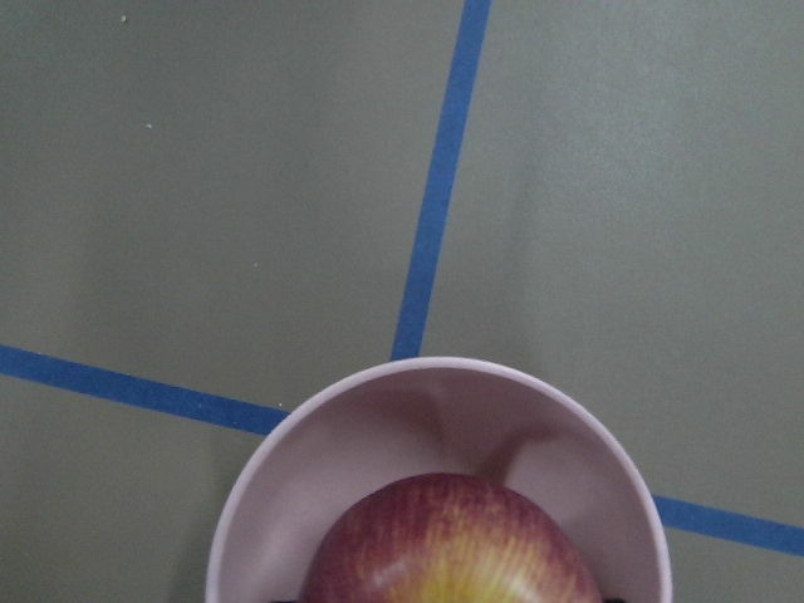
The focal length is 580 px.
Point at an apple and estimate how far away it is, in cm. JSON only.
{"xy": [434, 537], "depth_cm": 14.0}
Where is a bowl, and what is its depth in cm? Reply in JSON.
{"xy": [400, 420], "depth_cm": 18.5}
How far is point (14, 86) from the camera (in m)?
0.21
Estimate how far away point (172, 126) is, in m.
0.21
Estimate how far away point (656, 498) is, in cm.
20.9
